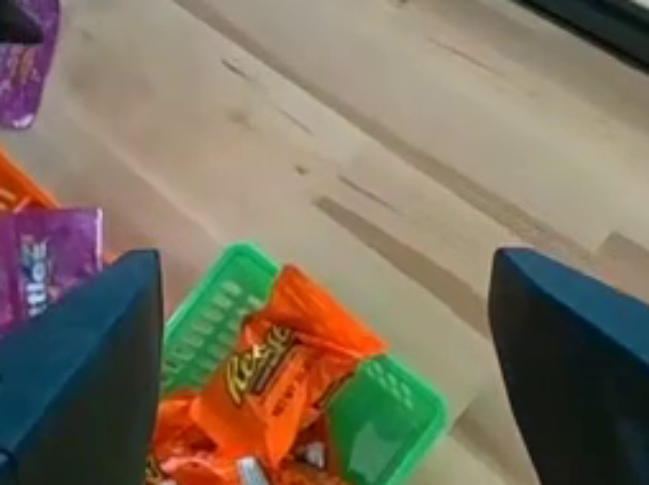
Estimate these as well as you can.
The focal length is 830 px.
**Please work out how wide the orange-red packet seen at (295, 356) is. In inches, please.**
About 1.7in

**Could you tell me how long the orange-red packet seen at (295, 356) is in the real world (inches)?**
About 3.0in

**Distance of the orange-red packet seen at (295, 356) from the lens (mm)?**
About 324mm

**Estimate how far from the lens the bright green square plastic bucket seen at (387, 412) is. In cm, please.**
About 34.3cm

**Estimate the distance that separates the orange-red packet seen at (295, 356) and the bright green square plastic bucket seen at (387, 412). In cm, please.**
About 5.1cm

